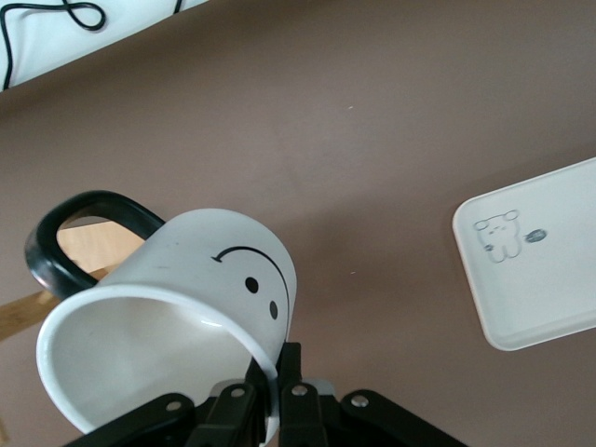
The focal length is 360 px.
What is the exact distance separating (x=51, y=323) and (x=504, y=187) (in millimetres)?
505

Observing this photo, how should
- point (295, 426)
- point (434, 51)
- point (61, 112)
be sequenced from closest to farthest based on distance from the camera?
point (295, 426), point (434, 51), point (61, 112)

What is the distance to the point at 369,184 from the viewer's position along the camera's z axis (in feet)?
1.590

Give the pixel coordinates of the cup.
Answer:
[178, 308]

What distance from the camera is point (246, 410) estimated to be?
0.354 ft

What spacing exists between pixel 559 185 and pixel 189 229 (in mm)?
502

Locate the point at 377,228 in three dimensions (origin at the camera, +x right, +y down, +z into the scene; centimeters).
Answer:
(10.4, 0.1, 49.0)

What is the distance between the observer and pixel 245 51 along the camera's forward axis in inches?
18.68

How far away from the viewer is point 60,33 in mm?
484

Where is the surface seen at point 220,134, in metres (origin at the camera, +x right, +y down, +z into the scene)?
(-0.109, -0.126, 0.488)

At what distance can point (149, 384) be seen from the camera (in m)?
0.169

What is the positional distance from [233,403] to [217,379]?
0.074 m

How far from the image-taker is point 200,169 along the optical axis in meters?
0.494

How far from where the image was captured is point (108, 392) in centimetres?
15.6

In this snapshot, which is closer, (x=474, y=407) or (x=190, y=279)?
(x=190, y=279)

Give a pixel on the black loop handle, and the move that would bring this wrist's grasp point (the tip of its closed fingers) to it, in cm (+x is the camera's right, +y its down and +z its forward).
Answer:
(79, 233), offset (-30.0, -5.4, 33.9)

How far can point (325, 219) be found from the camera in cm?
49.3

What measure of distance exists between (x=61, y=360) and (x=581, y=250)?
578mm

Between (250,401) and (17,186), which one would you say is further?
(17,186)
